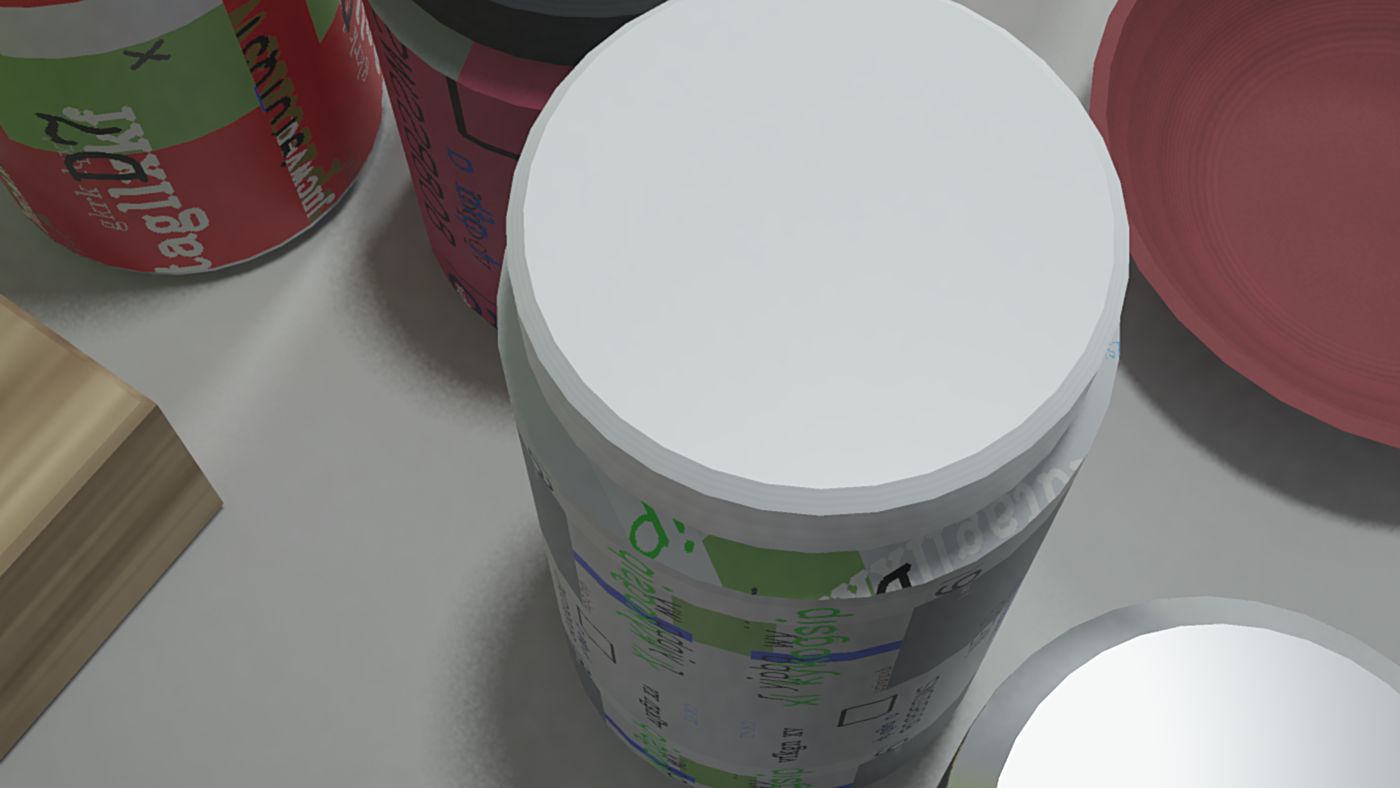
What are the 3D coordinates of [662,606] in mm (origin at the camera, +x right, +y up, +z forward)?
(-4, -24, 206)

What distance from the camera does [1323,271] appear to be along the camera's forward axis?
32.8 centimetres

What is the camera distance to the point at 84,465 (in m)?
0.268

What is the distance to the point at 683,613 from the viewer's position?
0.205 meters

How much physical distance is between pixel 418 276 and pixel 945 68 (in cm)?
15.9

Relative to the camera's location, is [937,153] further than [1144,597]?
No

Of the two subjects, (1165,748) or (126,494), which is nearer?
(1165,748)

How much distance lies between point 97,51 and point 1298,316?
0.686 ft

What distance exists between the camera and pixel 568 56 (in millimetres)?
239

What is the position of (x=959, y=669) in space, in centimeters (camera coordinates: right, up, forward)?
(3.6, -3.8, 24.6)

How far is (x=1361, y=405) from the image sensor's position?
0.306 metres

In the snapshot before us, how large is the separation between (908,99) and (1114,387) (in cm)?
14.3

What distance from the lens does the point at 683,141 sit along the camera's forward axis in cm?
19.1

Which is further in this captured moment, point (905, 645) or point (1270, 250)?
point (1270, 250)

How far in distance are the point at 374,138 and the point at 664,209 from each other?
0.164m

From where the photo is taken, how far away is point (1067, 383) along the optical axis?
0.179 metres

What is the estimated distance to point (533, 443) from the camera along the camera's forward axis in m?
0.198

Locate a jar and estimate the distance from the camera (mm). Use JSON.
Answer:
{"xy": [803, 368], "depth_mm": 180}
